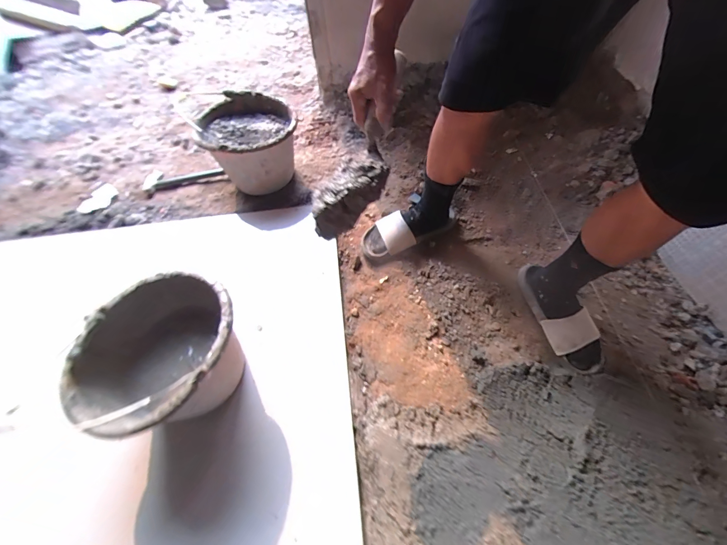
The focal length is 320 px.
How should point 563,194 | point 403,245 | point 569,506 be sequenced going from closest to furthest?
point 569,506 < point 403,245 < point 563,194

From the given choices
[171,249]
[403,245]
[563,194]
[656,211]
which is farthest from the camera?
[171,249]

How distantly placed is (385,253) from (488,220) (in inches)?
12.59

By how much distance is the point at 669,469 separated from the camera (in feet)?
1.926

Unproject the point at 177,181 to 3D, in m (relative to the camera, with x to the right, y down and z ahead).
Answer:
(-0.589, -0.288, 1.025)

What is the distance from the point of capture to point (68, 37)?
1247mm

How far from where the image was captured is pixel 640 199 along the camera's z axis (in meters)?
0.465

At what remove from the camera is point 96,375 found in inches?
22.65

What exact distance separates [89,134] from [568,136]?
166.1 cm

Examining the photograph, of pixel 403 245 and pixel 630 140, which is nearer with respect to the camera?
pixel 403 245

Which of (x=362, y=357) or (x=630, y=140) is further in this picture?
(x=630, y=140)

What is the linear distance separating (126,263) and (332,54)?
95.1 centimetres

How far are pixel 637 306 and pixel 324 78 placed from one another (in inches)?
44.08

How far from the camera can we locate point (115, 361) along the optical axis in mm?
612

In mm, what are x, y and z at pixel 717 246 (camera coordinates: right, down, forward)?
(759, -57, 695)

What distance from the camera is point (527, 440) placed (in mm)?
618

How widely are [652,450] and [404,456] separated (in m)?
0.460

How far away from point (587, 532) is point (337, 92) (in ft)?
4.278

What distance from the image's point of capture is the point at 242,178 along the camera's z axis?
0.916 meters

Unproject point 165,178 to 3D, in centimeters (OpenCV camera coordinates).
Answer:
(-63.4, -30.0, 103.6)

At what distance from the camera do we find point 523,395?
26.14 inches

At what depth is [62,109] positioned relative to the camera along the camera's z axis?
120.1 centimetres

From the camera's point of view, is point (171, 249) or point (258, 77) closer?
point (171, 249)
